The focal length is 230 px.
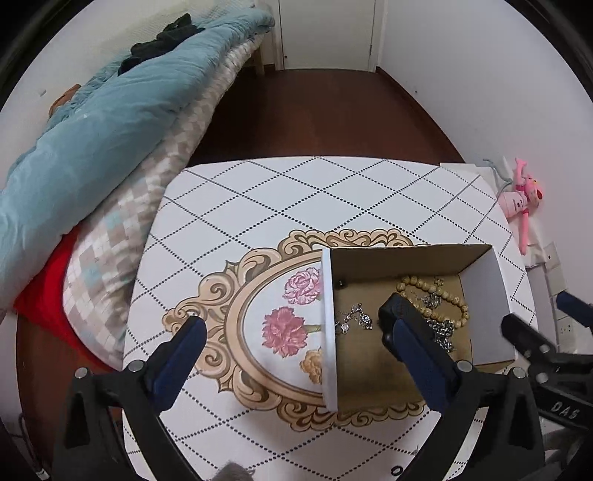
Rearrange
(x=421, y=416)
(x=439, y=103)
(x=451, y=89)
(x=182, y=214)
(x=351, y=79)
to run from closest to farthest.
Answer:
(x=421, y=416), (x=182, y=214), (x=451, y=89), (x=439, y=103), (x=351, y=79)

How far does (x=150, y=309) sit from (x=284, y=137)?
1.01 metres

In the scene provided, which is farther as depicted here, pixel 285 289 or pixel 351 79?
pixel 351 79

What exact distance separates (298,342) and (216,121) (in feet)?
4.39

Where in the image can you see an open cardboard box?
(485, 296)

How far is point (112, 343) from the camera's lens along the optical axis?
20.3 cm

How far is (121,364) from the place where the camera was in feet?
0.70

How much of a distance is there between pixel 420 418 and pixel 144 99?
1.898 ft

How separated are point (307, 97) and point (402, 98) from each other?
722 mm

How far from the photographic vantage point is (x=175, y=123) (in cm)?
37.2

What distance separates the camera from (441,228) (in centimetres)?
25.1

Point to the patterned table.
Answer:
[296,192]

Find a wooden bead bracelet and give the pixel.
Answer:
[441, 292]

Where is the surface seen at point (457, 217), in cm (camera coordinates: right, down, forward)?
(22.2, -4.8, 25.9)

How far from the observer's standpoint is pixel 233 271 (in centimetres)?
23.3

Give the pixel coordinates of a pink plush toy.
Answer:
(523, 196)

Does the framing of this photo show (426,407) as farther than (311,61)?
No

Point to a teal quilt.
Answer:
(92,121)

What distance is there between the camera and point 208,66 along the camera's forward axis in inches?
16.29

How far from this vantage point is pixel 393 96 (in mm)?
1283

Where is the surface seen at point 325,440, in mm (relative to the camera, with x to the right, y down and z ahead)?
(25, 173, 153)

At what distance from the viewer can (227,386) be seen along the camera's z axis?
0.588 ft

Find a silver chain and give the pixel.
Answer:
(443, 331)
